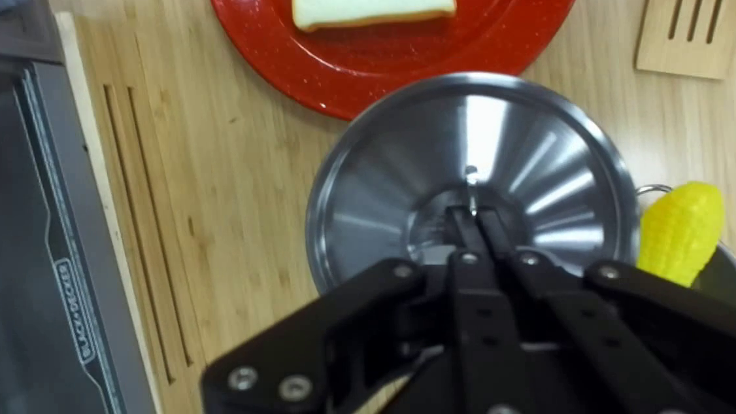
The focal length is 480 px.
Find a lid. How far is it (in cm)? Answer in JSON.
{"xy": [382, 178], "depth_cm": 17.5}
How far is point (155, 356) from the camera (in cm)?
33.9
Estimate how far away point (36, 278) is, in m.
0.284
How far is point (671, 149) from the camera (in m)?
0.328
